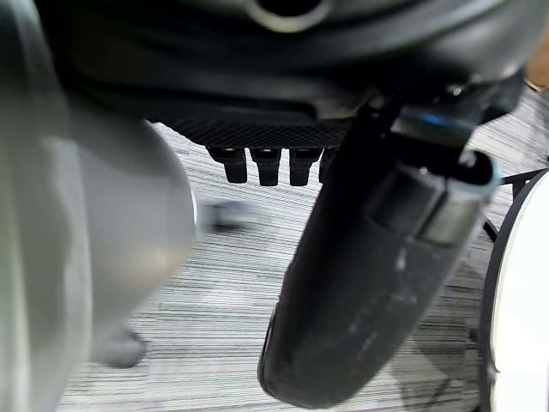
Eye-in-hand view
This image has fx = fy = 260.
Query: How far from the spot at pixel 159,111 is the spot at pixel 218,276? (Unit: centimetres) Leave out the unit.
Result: 58.5
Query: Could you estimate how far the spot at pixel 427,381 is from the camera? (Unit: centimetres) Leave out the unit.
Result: 80.2
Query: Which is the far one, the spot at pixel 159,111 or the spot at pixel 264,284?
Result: spot at pixel 264,284
